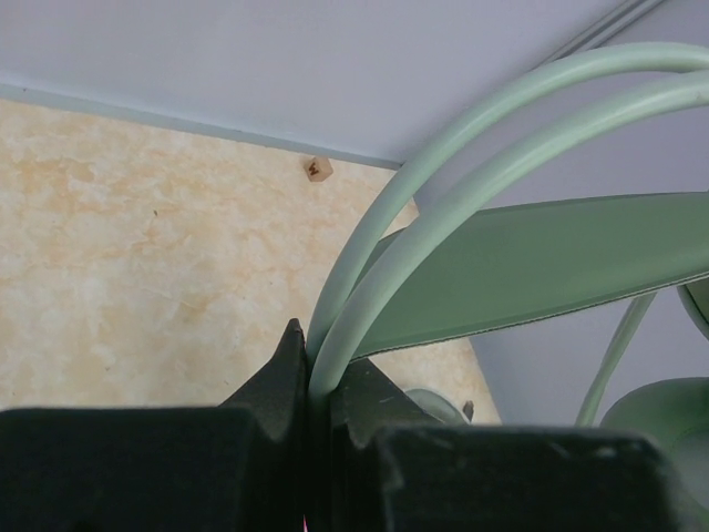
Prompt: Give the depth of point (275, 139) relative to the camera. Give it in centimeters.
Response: 76.5

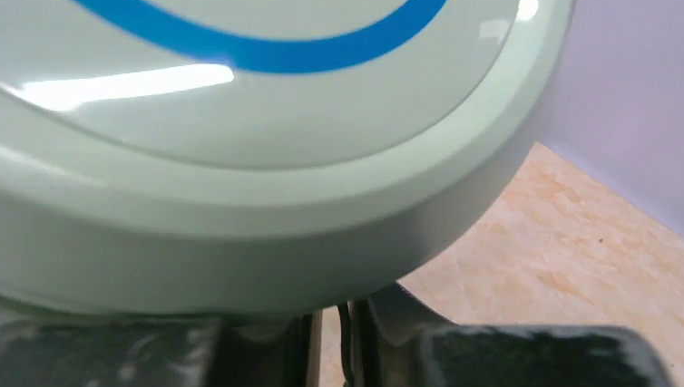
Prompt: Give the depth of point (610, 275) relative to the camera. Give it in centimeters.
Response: 46.2

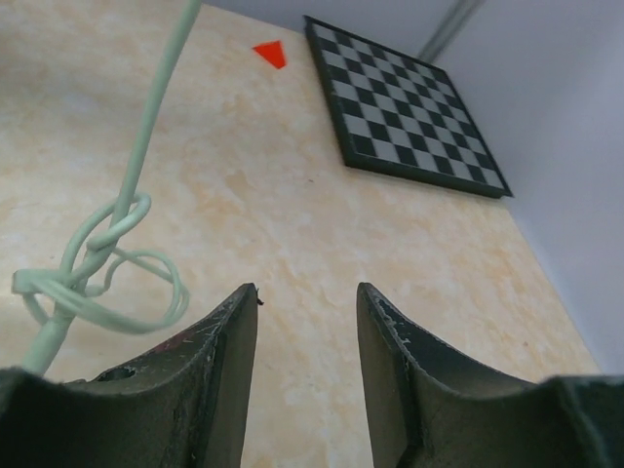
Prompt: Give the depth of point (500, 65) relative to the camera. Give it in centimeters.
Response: 72.8

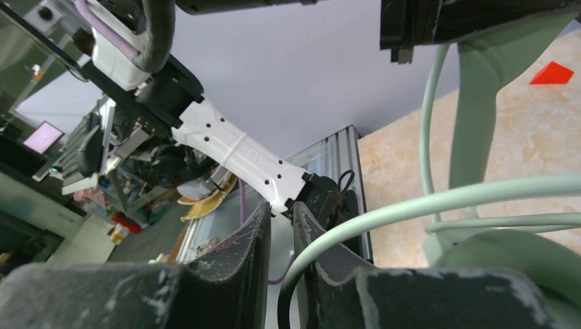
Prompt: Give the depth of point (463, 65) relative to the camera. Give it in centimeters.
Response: 15.7

